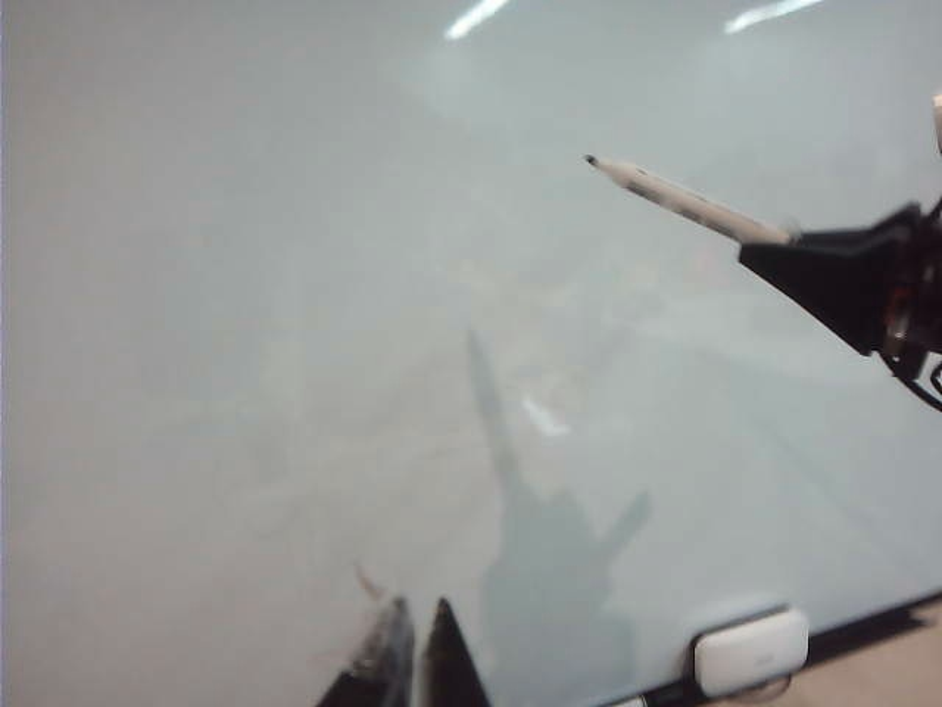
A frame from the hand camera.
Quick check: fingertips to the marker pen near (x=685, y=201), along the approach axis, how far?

31.0 cm

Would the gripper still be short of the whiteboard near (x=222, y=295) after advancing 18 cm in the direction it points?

Yes

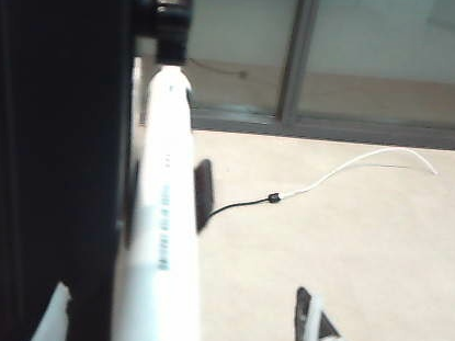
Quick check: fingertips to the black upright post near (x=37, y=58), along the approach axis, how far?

1.6 cm

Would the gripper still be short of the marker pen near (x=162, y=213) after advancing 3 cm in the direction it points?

No

